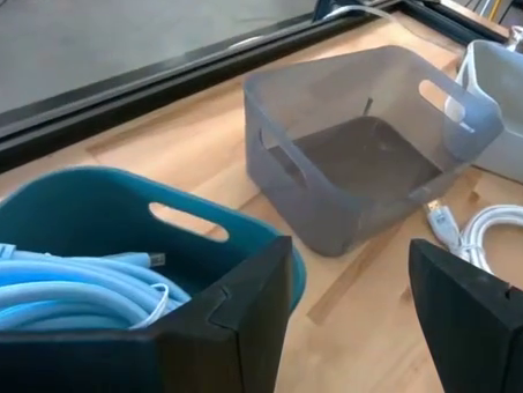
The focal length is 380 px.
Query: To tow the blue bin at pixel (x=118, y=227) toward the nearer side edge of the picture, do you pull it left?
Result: yes
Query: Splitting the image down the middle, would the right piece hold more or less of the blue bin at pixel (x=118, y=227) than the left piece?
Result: less
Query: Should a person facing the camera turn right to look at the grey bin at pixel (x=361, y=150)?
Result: no
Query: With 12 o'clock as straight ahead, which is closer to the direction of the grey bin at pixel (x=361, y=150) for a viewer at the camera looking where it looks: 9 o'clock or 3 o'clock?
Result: 3 o'clock
